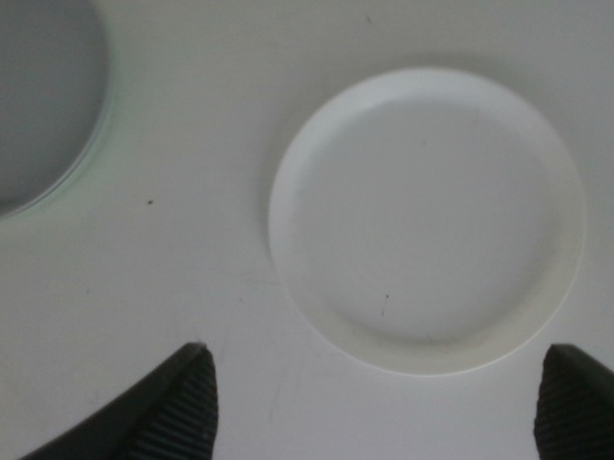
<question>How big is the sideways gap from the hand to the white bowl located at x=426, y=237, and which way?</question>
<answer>For the white bowl located at x=426, y=237: 41 mm to the right.</answer>
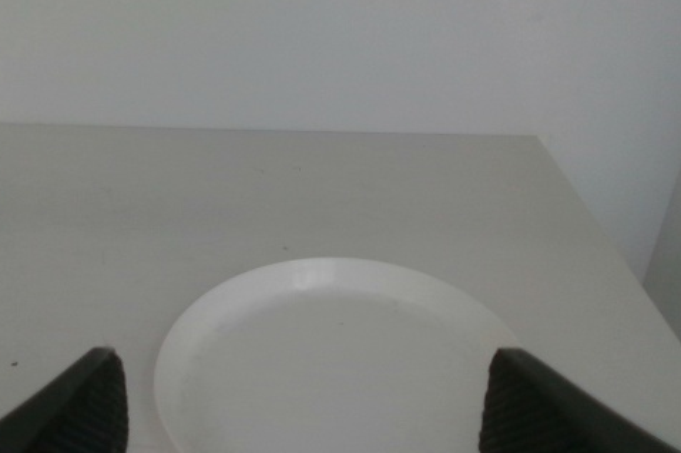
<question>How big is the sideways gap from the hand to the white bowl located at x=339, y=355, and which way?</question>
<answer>For the white bowl located at x=339, y=355: 29 mm to the right.</answer>
